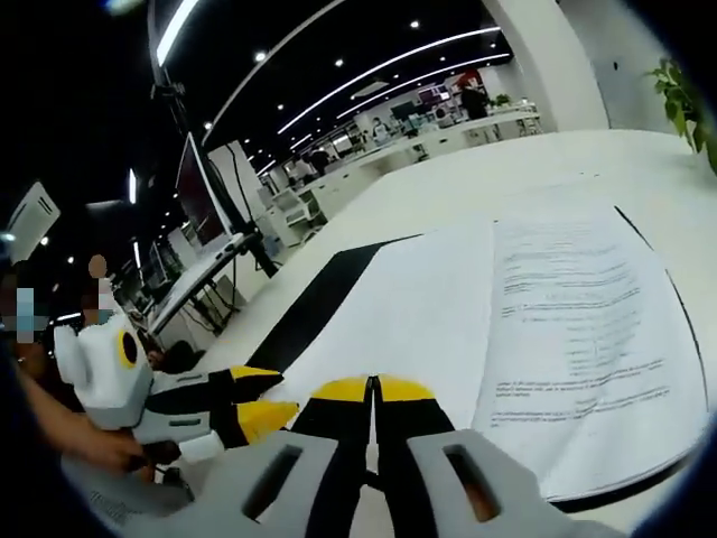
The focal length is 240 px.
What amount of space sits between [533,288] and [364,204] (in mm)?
606

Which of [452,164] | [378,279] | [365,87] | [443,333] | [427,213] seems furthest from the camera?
[365,87]

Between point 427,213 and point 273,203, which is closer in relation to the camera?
point 427,213

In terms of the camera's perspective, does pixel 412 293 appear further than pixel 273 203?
No

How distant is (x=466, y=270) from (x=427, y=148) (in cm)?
219.1

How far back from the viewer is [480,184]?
430 mm

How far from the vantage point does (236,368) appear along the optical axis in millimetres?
179

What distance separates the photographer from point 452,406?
0.12 metres

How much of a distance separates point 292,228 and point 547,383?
3.51 m

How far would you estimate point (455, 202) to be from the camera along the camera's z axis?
1.328 ft

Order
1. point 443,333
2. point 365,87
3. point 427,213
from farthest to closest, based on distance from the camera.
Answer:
point 365,87, point 427,213, point 443,333

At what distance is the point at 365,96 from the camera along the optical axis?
16.234 ft

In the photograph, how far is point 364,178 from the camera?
8.145ft

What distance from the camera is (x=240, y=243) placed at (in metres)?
0.41

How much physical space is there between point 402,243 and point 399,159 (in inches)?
135.68

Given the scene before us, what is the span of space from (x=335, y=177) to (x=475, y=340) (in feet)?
8.91

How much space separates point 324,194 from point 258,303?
2.52 meters

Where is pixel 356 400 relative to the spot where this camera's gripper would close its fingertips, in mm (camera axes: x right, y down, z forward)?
(-8, -15, -45)

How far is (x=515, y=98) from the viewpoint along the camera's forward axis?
11.087 feet

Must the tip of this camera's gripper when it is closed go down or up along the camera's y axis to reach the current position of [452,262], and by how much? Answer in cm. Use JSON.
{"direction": "up", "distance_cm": 7.6}

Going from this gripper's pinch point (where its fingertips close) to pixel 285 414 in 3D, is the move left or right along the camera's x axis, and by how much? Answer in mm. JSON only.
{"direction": "left", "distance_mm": 64}

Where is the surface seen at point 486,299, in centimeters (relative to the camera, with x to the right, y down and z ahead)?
(10.1, 2.1, 18.2)

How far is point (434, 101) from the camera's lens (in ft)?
12.05

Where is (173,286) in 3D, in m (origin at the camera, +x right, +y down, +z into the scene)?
(-0.578, 0.032, 0.526)

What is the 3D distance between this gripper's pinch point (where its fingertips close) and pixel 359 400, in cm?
4.8

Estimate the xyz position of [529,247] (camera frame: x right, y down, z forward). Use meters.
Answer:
(0.165, -0.029, 0.201)

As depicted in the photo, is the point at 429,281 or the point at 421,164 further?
the point at 421,164
